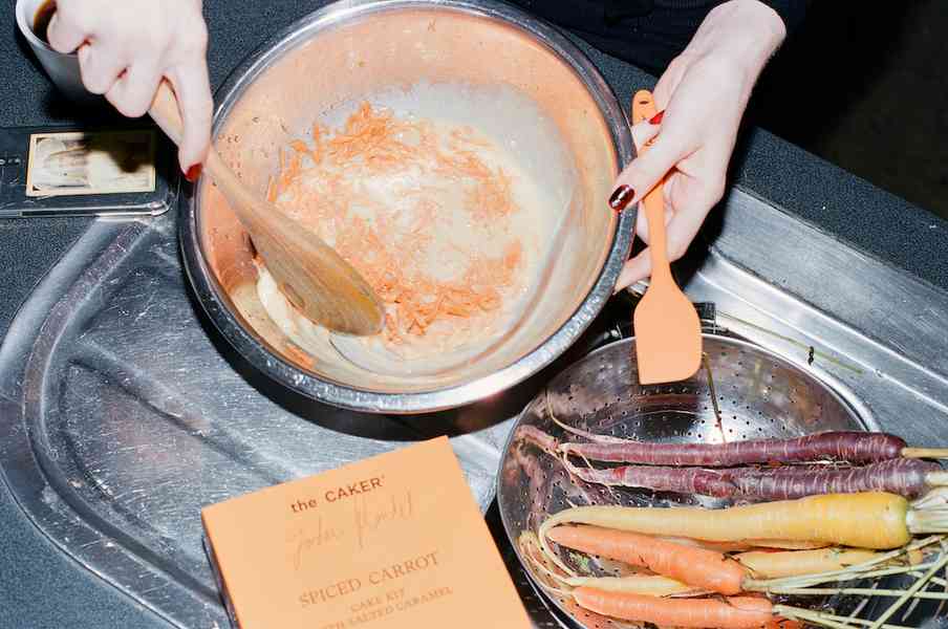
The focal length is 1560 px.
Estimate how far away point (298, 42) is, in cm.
104.2
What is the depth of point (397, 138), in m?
1.127
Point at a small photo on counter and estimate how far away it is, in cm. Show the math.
Pixel: (90, 163)
Edge pixels: (27, 167), (154, 159)
Apparent size = sqrt((154 - 27)^2 + (167 - 159)^2) = 127 px
True size ≈ 9.2 cm
Distance from the camera = focal length * true size / apparent size = 1560 * 9.2 / 127 = 113.0 cm
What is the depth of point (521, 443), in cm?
100.5
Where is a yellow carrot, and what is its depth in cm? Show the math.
Pixel: (761, 521)
Edge pixels: (541, 527), (912, 512)
Apparent size = sqrt((912 - 541)^2 + (527 - 512)^2) = 371 px
True size ≈ 22.6 cm
Distance from the camera = focal length * true size / apparent size = 1560 * 22.6 / 371 = 95.0 cm
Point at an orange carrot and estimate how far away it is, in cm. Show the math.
Pixel: (656, 556)
Edge pixels: (552, 530), (747, 577)
Apparent size = sqrt((747 - 552)^2 + (577 - 530)^2) = 201 px
True size ≈ 12.6 cm
Distance from the camera = focal length * true size / apparent size = 1560 * 12.6 / 201 = 97.8 cm
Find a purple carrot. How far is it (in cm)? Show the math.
Pixel: (749, 451)
Edge pixels: (560, 451), (931, 451)
Apparent size = 931 - 560 = 371 px
True size ≈ 23.6 cm
Distance from the camera = focal length * true size / apparent size = 1560 * 23.6 / 371 = 99.2 cm
